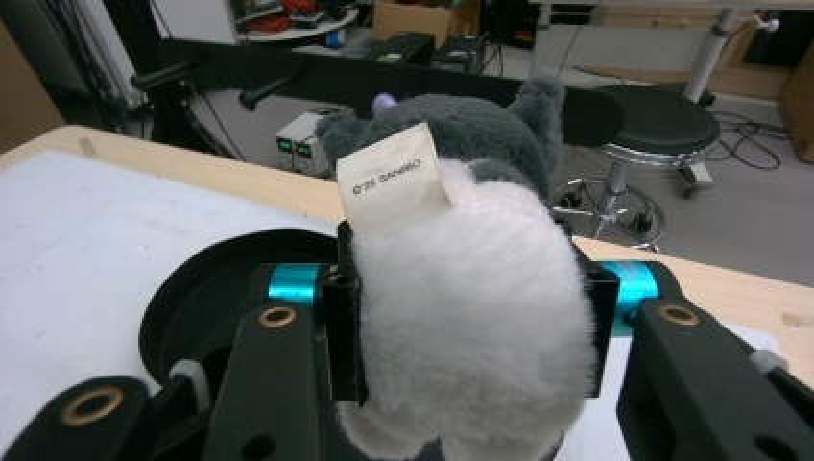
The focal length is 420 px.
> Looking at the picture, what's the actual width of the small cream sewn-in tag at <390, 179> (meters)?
0.021 meters
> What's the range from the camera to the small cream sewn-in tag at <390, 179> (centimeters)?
8.3 centimeters
